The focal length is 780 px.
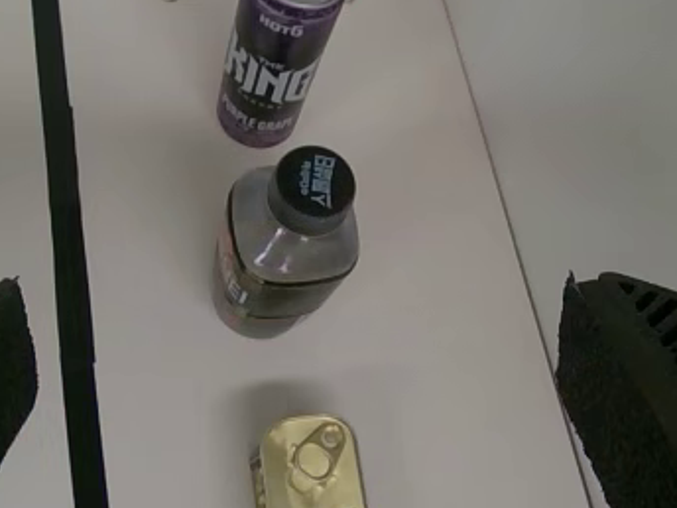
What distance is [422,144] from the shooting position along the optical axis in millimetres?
585

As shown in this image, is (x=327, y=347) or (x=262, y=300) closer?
(x=262, y=300)

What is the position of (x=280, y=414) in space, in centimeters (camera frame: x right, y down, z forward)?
(-3.6, 10.0, 48.2)

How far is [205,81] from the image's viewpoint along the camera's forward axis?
558mm

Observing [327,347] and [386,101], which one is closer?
[327,347]

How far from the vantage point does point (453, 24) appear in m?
0.63

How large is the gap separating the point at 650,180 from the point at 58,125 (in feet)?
1.24

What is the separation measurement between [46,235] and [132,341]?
88 mm

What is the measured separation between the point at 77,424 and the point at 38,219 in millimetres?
132

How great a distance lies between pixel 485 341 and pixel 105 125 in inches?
11.78

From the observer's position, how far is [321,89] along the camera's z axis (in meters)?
0.58

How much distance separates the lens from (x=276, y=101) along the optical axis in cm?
49.3

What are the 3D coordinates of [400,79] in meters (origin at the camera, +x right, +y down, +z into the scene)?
(0.049, -0.136, 0.604)

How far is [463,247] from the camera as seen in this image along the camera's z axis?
56.1 cm

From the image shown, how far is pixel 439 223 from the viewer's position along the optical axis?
0.56 m

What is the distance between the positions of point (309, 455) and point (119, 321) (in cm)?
14.6

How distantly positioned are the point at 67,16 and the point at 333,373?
31.3cm

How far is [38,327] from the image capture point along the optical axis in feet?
1.53

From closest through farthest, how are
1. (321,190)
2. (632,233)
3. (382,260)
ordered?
(321,190) → (632,233) → (382,260)

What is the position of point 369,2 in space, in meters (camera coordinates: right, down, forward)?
(0.025, -0.203, 0.623)

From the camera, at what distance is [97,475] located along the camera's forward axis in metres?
0.44

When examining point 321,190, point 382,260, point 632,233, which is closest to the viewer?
point 321,190

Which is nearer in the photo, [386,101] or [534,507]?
[534,507]
